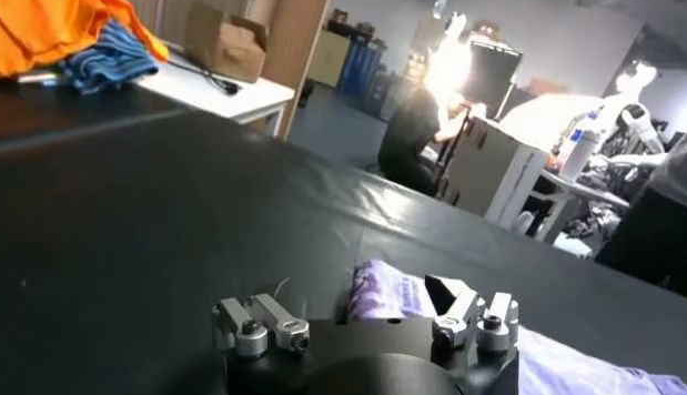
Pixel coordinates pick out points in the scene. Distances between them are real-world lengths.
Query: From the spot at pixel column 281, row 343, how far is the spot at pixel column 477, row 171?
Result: Looks like 1588 mm.
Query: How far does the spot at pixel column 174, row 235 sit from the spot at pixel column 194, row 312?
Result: Roughly 93 mm in a straight line.
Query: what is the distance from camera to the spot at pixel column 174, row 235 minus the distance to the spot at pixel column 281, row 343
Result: It's 157 mm farther away.
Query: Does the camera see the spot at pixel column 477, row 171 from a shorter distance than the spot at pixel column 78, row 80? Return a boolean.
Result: false
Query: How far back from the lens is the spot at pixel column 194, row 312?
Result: It's 251 mm away.
